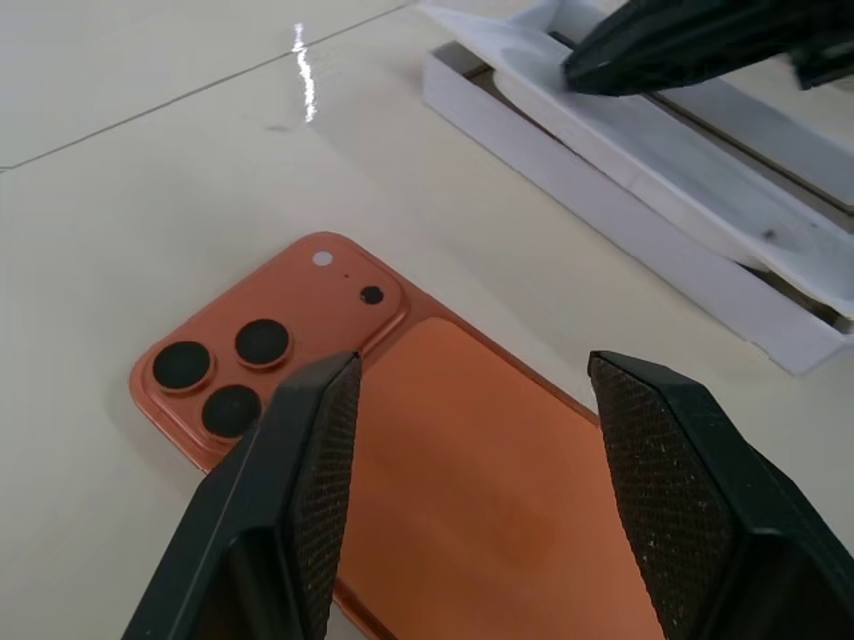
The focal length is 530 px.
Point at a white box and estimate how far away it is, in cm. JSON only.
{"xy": [798, 340], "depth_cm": 16.1}
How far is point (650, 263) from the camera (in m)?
0.183
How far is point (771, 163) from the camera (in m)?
0.202
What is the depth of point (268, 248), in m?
0.168
